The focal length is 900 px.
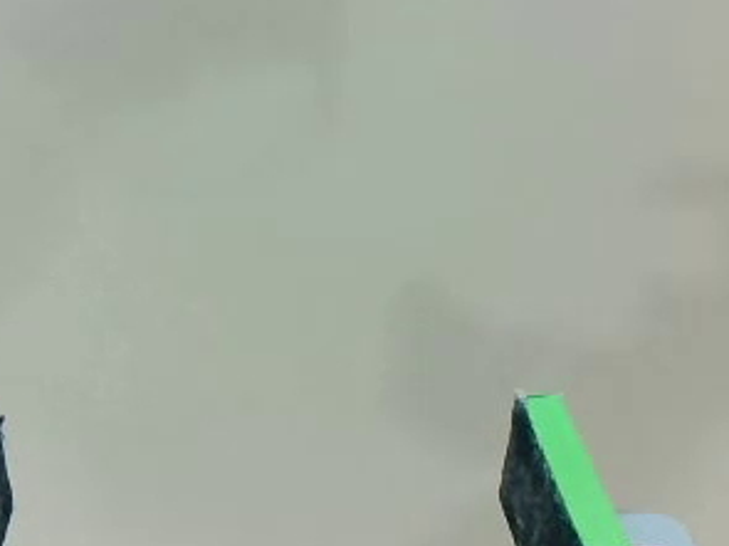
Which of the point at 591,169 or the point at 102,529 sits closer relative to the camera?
the point at 102,529

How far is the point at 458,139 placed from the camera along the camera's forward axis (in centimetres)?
34.8

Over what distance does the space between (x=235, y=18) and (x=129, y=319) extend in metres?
0.127

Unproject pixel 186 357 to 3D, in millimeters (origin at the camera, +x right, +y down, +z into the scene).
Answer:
(-66, 32, 330)

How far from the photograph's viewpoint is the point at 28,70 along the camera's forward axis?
1.092 ft

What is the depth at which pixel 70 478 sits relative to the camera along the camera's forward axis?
321 mm

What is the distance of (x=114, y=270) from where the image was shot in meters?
0.330

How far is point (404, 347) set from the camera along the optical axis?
0.338 m

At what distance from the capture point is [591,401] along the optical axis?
342 millimetres

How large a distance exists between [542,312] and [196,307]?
0.437ft

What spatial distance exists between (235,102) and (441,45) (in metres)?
0.086

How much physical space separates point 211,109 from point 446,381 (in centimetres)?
13.9

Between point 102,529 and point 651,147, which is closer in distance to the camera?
point 102,529

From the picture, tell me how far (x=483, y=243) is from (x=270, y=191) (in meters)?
0.085

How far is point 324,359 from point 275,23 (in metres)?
0.135

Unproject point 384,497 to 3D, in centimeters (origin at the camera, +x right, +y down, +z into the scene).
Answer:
(0.8, 8.5, 33.1)

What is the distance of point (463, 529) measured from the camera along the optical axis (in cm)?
33.3

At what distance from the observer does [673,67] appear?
0.362 meters

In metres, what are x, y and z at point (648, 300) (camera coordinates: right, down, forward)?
(0.115, 0.012, 0.349)

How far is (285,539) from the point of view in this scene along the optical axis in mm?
326
